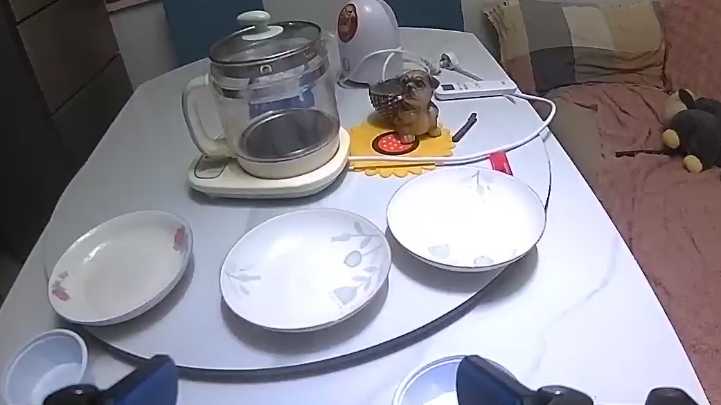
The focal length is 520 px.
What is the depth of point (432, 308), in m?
0.512
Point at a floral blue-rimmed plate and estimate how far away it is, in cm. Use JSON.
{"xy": [307, 269], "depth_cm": 56.7}
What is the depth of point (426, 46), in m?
1.105
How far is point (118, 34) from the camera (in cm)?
188.5
